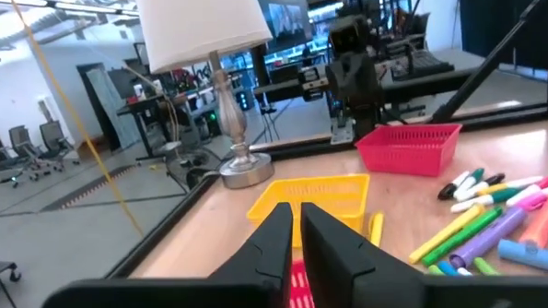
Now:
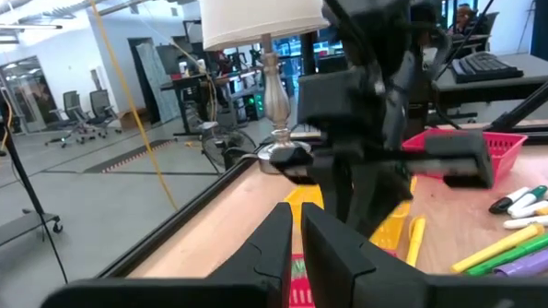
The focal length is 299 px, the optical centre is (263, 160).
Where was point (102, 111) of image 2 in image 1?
[56, 143]
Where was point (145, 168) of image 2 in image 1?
[108, 198]
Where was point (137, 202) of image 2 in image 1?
[104, 235]
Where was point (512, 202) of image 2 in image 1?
[456, 187]
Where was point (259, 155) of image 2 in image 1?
[220, 171]
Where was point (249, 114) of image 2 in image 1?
[211, 130]
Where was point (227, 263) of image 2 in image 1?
on the gripper
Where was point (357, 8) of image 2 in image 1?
moved
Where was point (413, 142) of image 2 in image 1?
[365, 141]
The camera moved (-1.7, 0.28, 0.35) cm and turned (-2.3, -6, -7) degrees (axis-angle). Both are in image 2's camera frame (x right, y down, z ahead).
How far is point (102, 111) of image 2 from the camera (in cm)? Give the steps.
Match in image 1: (56, 143)
Lens distortion: small
With the camera's turn undone = (56, 143) rotated by (2.3, 6, 7) degrees = (102, 111)
Shift in x = 102 - 102 = 0 px, too small to triangulate
Depth ≈ 569.1 cm
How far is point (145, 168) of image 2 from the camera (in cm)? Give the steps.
Match in image 1: (108, 198)
Lens distortion: small
With the camera's turn undone = (108, 198) rotated by (2.3, 6, 7) degrees = (144, 168)
Shift in x = 144 - 145 = -1 px, too small to triangulate
Depth ≈ 372.9 cm
